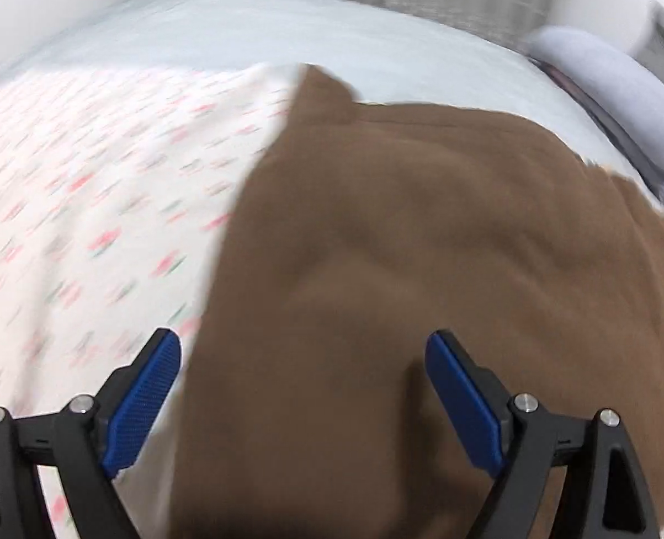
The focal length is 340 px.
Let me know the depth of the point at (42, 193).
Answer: 16.7 centimeters
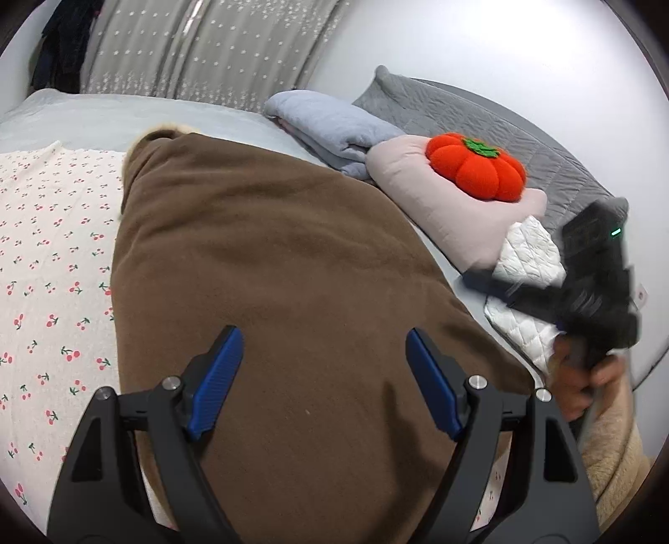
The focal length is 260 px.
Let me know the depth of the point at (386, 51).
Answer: 132.6 centimeters
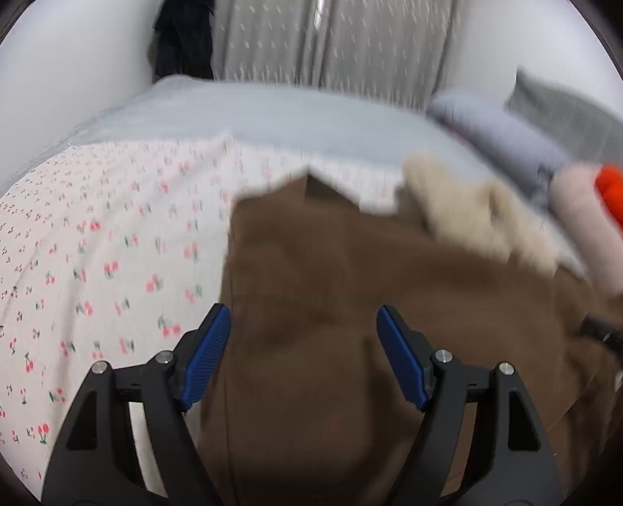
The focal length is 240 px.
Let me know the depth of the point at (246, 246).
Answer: 13.0 centimeters
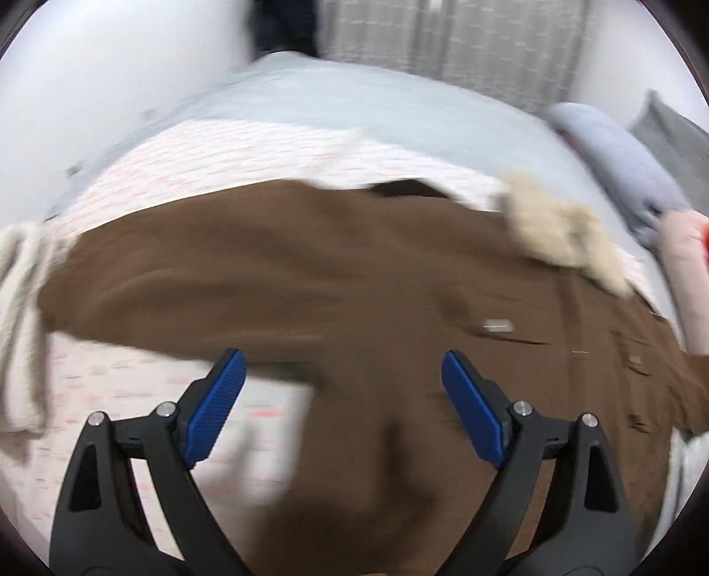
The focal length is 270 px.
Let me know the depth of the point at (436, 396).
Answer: 17.8 centimeters
